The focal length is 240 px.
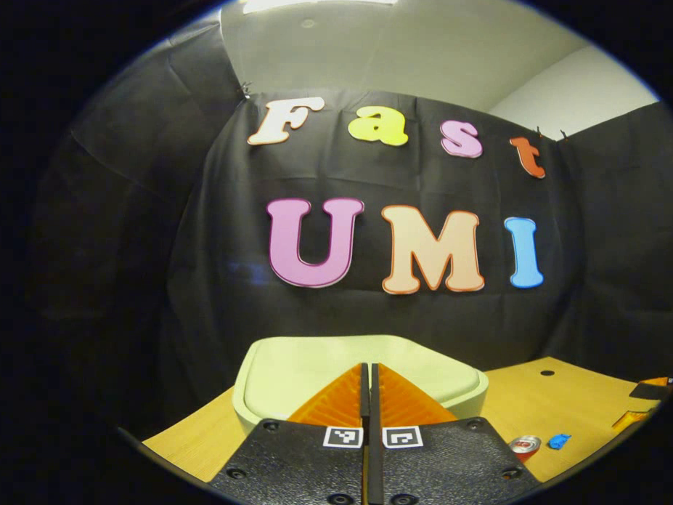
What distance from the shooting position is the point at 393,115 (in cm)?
70.6

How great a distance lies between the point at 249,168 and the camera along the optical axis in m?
0.696

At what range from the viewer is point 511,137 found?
676mm

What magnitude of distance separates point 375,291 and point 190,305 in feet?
1.991

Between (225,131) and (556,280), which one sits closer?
(556,280)

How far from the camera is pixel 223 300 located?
64.6cm

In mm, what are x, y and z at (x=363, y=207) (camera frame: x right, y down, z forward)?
(75, -147, 651)

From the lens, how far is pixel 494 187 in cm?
64.6

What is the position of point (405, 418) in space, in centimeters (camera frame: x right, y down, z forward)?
(2.6, 7.8, 7.0)

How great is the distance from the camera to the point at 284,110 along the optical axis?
73.5 centimetres

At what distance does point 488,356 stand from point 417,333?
291 millimetres

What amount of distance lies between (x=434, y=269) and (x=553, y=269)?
52.1 centimetres

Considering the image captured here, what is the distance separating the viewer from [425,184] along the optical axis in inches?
25.96

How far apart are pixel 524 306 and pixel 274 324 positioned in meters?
0.816

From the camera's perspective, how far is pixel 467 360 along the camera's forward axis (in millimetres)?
580

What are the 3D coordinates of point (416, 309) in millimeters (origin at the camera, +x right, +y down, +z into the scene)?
(223, 182, 609)

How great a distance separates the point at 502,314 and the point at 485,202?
1.414ft

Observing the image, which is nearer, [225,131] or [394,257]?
[394,257]

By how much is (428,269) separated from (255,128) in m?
0.834

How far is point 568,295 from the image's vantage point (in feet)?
1.822
